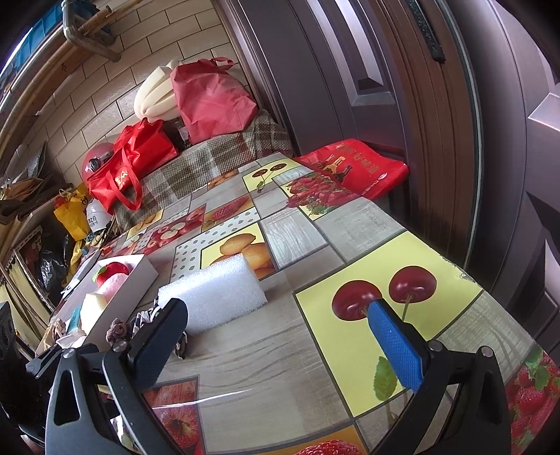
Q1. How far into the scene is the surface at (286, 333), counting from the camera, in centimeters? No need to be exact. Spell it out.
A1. sixteen centimetres

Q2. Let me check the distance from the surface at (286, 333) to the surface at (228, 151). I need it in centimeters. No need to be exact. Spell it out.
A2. sixty-four centimetres

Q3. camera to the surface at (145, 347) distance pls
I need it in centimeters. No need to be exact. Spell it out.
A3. six centimetres

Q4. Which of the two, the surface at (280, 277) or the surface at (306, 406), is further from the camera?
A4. the surface at (280, 277)

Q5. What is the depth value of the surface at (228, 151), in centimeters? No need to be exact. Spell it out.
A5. sixty-six centimetres

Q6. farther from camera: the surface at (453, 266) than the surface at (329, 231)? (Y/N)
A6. N

